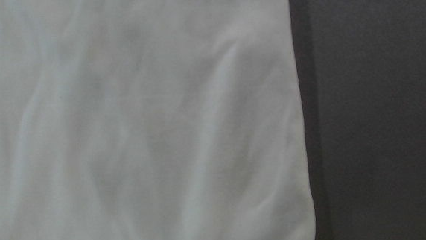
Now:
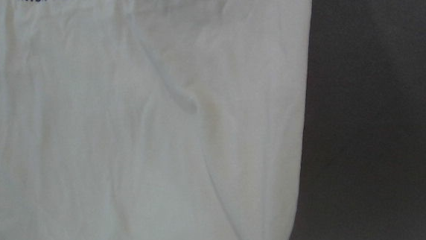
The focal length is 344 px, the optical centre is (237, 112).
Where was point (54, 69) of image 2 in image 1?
out of view
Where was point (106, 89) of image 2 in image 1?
out of view
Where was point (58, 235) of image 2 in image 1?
out of view
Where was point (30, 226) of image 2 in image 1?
out of view
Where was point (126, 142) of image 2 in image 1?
out of view
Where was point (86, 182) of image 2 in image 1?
out of view
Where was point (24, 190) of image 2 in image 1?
out of view
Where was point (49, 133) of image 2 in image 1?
out of view
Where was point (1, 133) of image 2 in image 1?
out of view
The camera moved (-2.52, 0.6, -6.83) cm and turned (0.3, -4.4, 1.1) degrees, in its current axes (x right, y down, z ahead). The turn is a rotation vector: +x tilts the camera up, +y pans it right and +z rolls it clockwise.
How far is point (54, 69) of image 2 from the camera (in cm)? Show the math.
Match in image 1: out of view, so can't triangulate
Depth ≈ 26.1 cm
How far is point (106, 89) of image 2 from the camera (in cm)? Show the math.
Match in image 1: out of view, so can't triangulate
Depth ≈ 24.9 cm
